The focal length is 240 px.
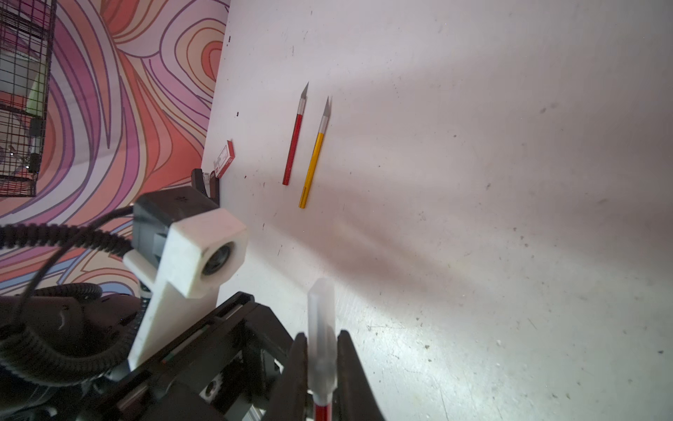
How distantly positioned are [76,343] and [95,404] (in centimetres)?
6.3

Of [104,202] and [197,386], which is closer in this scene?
[197,386]

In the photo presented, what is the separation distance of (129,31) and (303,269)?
600mm

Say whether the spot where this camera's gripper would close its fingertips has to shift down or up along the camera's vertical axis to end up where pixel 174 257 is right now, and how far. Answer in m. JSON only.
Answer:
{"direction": "up", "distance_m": 0.031}

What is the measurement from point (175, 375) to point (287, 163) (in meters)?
0.266

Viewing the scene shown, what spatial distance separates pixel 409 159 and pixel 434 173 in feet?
0.091

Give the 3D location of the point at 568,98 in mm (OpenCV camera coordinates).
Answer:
(160, -68, 154)

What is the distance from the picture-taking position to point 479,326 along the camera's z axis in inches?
6.92

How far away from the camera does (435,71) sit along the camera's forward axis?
216 millimetres

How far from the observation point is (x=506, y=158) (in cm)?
17.4

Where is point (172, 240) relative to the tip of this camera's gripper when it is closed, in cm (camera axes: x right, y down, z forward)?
(-6.8, -3.8, 1.0)

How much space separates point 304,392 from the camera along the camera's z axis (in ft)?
0.206

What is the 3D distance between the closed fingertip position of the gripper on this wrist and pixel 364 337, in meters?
0.165

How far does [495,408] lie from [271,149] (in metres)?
0.376

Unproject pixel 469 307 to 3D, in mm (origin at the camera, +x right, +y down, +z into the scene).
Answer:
(112, 70, 181)

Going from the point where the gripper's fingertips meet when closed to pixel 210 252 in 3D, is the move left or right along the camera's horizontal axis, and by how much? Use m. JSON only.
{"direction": "left", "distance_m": 0.053}

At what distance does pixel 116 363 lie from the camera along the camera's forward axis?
138mm

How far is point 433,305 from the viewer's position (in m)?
0.199

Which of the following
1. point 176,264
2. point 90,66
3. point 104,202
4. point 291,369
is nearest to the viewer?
point 291,369

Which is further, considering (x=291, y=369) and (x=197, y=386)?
(x=197, y=386)

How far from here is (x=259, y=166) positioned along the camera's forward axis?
406 millimetres

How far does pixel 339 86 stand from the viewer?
295 mm

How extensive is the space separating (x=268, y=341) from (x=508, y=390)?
16.7cm

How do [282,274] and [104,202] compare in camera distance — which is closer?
[282,274]

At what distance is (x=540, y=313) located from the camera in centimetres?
15.4

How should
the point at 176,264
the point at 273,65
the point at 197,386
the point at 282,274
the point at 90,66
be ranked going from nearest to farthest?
the point at 176,264 → the point at 197,386 → the point at 282,274 → the point at 273,65 → the point at 90,66

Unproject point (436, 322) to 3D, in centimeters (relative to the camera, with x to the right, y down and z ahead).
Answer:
(9.3, 8.7, 19.5)
